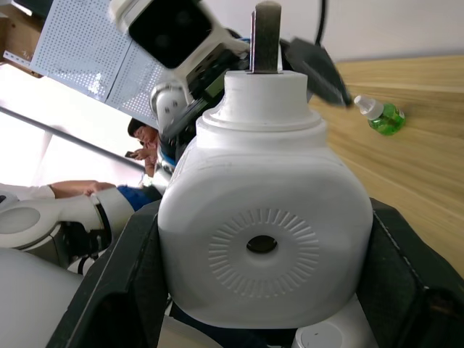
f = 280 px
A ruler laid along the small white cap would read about 4.5 cm.
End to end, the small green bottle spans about 8.1 cm.
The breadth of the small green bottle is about 3.5 cm.
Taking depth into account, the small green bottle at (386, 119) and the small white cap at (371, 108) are 2.9 cm apart.
